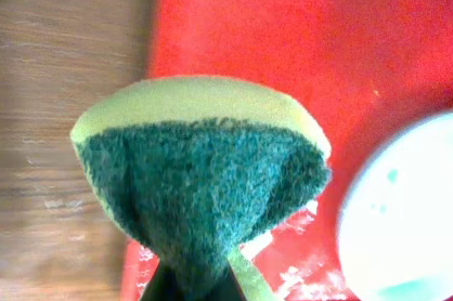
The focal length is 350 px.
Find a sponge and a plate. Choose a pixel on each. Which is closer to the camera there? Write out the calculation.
Sponge: at (202, 193), depth ≈ 7.2 cm
Plate: at (436, 214), depth ≈ 31.2 cm
Comparison: 7.2 < 31.2
Closer: sponge
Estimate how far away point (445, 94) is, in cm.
27.6
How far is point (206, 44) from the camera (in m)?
0.217
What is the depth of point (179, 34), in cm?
21.0
